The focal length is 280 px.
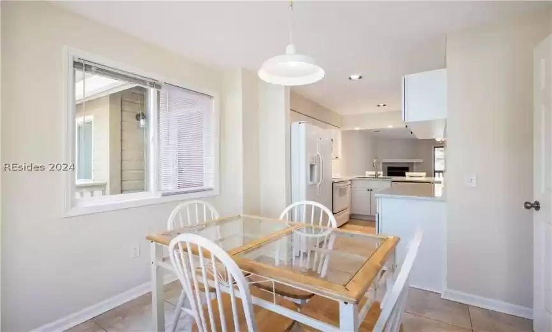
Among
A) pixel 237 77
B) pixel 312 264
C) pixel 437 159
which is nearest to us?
pixel 312 264

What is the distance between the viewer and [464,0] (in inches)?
72.1

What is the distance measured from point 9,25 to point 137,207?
1470mm

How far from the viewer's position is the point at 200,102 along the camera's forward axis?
119 inches

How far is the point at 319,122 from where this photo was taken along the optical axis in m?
4.89

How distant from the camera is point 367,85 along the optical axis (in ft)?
12.4

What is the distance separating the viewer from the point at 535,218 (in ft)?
5.94

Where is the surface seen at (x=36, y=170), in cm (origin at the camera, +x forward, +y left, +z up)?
(180, 155, -3)

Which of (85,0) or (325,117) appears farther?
(325,117)

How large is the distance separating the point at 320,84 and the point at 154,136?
2241 millimetres

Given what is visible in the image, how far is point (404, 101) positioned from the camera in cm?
249

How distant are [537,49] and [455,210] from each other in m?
1.22

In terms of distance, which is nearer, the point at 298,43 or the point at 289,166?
the point at 298,43

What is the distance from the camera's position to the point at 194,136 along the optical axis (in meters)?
2.97

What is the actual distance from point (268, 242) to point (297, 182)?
1836mm

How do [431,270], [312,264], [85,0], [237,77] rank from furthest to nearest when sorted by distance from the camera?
[237,77]
[431,270]
[85,0]
[312,264]

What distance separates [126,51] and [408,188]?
10.7 feet

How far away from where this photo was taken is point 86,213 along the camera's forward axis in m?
2.04

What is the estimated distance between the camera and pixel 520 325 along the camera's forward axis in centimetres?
191

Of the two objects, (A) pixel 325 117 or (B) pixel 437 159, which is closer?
(A) pixel 325 117

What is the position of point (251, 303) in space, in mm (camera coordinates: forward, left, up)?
(1022, 90, -508)

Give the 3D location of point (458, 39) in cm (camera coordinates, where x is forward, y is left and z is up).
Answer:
(223, -147, 102)

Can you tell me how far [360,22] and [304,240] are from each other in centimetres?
166
